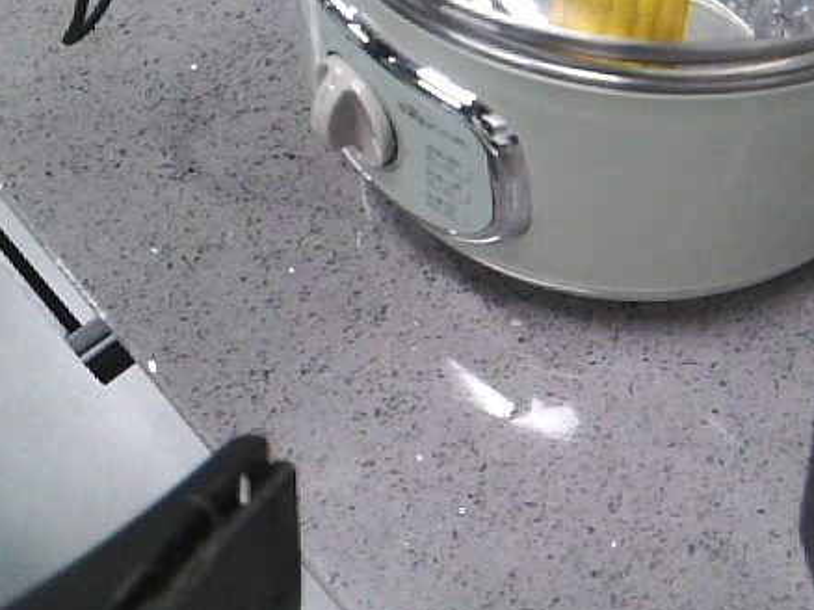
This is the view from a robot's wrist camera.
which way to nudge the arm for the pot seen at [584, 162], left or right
The answer is right.

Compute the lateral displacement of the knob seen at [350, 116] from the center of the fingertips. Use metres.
Close to 0.061 metres to the left.

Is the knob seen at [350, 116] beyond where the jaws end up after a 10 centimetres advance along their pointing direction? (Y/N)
Y

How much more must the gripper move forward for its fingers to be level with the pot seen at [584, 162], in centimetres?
Roughly 15.6 centimetres.

